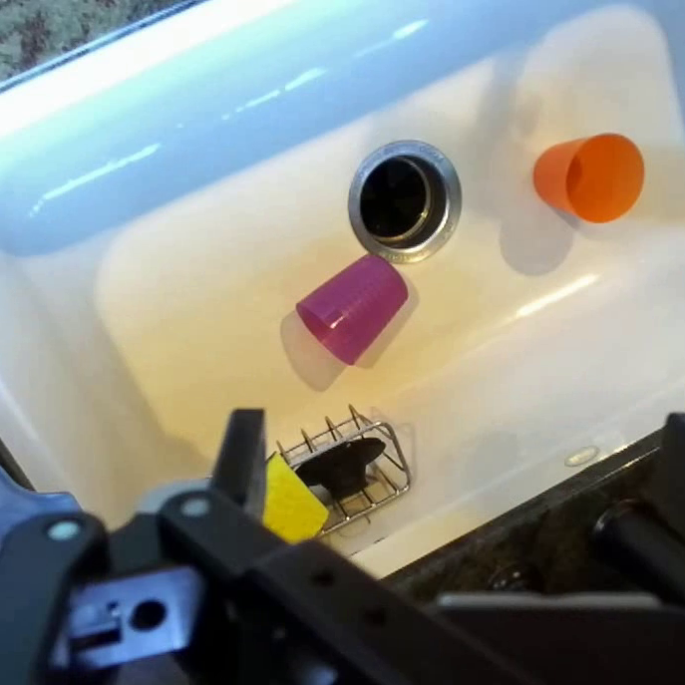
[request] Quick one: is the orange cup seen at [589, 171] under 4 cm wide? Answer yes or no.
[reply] No.
